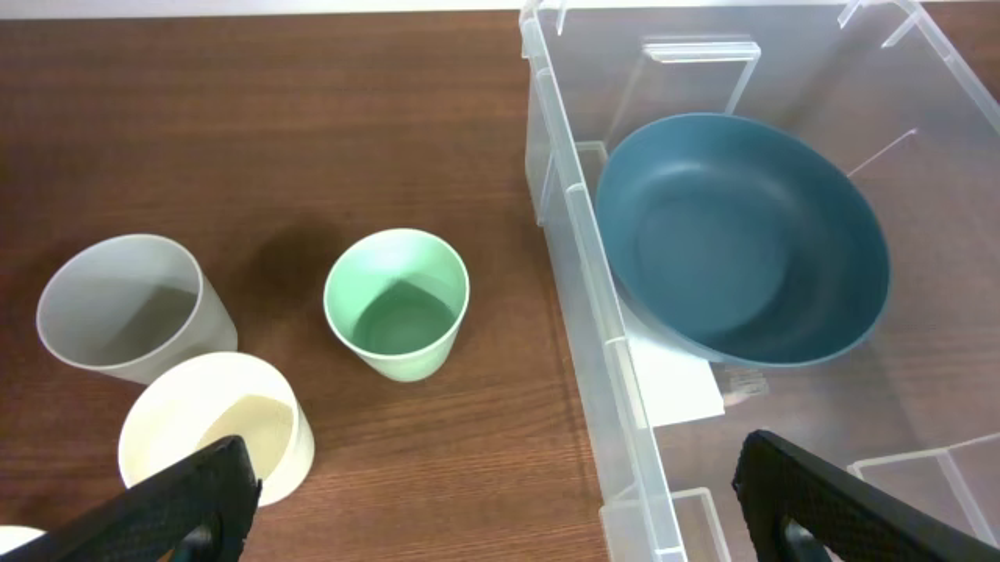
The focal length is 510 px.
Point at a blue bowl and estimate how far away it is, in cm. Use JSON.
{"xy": [739, 234], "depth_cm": 40.7}
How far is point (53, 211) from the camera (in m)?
0.373
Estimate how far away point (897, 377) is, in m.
0.367
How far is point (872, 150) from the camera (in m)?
0.370
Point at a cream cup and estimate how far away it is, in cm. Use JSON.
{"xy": [211, 426], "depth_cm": 29.0}
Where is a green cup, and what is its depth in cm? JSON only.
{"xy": [397, 302], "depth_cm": 34.3}
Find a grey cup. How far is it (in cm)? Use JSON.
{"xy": [128, 305], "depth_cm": 30.3}
